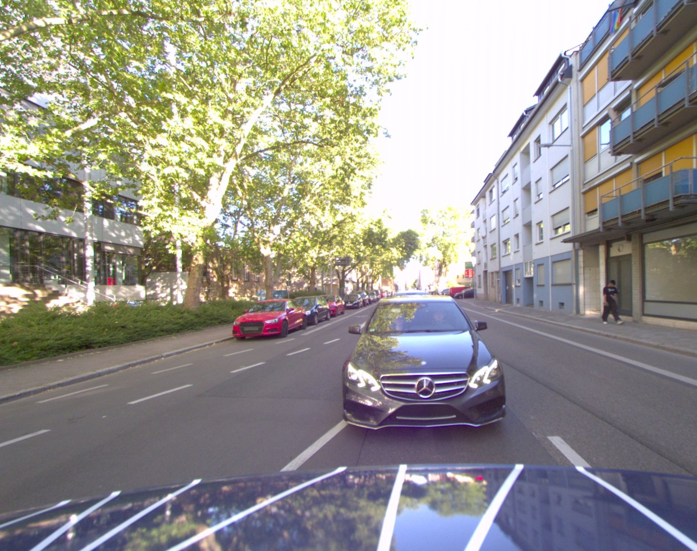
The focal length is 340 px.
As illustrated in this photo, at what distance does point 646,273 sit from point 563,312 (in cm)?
691

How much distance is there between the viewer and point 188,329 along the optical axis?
48.2 ft

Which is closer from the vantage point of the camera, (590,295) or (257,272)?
(590,295)

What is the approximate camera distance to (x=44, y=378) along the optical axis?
27.4 ft

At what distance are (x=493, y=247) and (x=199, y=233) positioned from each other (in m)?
28.9

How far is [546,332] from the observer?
11.9m

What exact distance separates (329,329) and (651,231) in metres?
13.2

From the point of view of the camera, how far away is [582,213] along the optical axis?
15395 millimetres

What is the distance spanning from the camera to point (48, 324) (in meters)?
11.1

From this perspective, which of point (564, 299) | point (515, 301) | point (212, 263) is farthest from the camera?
point (212, 263)

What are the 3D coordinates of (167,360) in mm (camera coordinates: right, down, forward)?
(-4807, 2369, 10295)

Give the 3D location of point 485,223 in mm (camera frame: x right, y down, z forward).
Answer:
(16207, -6072, 38055)

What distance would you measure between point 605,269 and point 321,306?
1355 centimetres

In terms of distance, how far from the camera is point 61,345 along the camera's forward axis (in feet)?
32.8

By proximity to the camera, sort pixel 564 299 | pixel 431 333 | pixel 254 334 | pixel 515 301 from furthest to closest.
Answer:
pixel 515 301, pixel 564 299, pixel 254 334, pixel 431 333

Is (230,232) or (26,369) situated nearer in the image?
(26,369)

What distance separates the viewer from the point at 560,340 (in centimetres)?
983

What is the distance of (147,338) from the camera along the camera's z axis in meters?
12.6

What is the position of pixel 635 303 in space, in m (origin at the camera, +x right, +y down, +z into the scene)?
(10.98, 1.02, 11.40)

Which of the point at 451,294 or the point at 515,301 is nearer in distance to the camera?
the point at 515,301

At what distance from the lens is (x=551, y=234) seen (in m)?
19.1

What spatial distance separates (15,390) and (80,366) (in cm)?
214

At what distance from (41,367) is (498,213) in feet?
105
